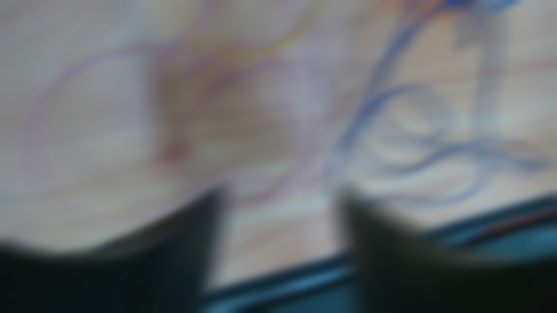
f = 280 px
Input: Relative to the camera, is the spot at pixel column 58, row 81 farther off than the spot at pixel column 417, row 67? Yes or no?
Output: no
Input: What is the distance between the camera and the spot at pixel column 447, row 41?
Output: approximately 6.8 in
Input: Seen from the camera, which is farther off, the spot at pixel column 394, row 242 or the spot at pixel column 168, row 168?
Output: the spot at pixel column 168, row 168
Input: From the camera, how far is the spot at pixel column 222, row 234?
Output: approximately 7.7 in
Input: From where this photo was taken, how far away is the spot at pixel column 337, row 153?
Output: approximately 7.4 in
